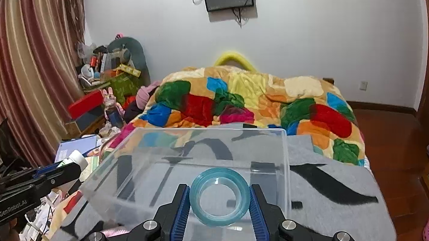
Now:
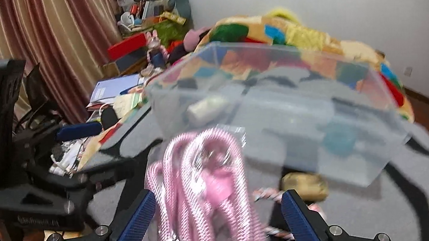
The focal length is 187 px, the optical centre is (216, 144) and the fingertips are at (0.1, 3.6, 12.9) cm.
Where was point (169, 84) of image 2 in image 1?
[103, 174]
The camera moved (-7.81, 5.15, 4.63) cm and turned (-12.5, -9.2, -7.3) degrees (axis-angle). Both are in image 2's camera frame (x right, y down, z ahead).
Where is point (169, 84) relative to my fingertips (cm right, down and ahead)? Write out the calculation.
In image 1: (103, 174)
Lens distortion: too large to triangulate
Estimated depth ≈ 20.9 cm
Right of the camera ≈ -5.7 cm
Down from the camera ≈ -7.2 cm
From the fingertips = (right, down, depth) − fingertips = (-5.7, -7.2, 20.9) − (0.1, 3.6, 12.9) = (-5.8, -10.8, 8.0) cm
Between the fingers? no
